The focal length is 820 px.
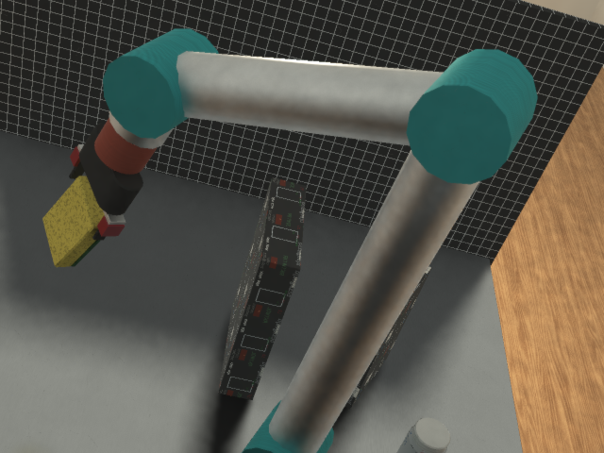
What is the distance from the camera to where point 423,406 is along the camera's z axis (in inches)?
55.11

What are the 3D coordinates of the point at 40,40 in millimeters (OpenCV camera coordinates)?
(-488, -347, 1531)

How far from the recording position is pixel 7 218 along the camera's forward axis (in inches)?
58.09

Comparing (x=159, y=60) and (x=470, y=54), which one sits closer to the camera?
(x=470, y=54)

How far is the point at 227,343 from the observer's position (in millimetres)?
1352

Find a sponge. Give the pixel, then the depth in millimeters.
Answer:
(73, 224), 1026 millimeters

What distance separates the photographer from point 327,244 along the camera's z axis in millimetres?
1664

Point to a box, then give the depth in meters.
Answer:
[264, 288], 1.159 meters

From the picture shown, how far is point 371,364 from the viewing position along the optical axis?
1.281 m

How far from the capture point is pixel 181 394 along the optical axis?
128.2 cm

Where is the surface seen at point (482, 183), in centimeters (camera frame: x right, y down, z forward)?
(36.5, -8.7, 166.1)

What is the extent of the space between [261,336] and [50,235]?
1.121ft

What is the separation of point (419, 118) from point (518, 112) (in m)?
0.085

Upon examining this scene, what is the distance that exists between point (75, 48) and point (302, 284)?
614 mm

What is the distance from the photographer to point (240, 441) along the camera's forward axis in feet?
4.085

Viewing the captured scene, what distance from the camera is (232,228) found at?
1.623 m

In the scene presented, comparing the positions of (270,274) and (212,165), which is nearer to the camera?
(270,274)

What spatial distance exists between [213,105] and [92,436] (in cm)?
58.7

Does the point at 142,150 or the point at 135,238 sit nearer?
the point at 142,150
